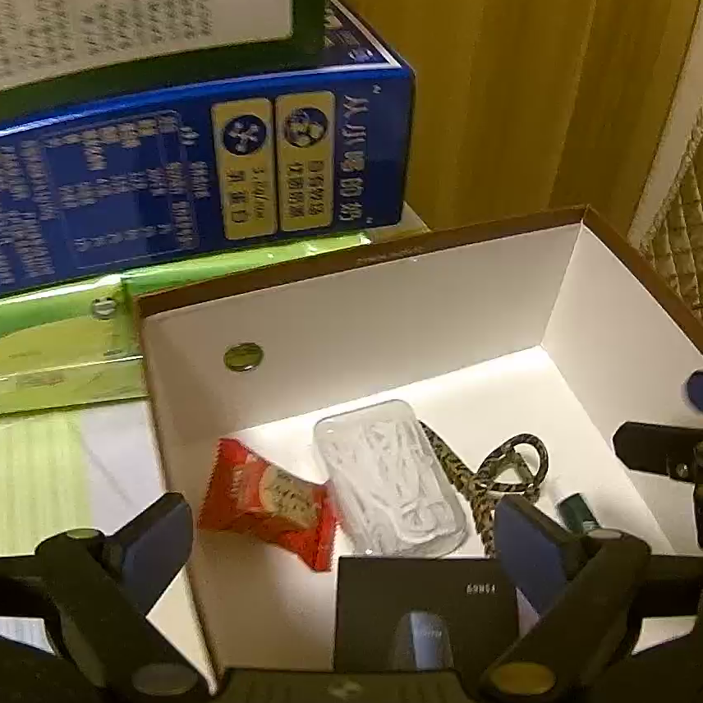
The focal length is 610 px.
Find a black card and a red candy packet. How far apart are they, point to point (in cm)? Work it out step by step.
Black card: pixel (422, 604), depth ≈ 24.1 cm
Red candy packet: pixel (270, 502), depth ≈ 28.0 cm
Offset across the image ≈ 7.6 cm
Depth offset = 28.0 - 24.1 = 3.9 cm
Total distance = √(offset across the image² + depth offset²) = √(7.6² + 3.9²) = 8.5 cm
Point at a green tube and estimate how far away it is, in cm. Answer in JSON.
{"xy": [577, 510], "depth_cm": 30.6}
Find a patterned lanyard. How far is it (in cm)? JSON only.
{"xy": [500, 469], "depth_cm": 32.8}
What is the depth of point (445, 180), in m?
0.613
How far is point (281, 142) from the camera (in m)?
0.268
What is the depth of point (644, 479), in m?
0.317
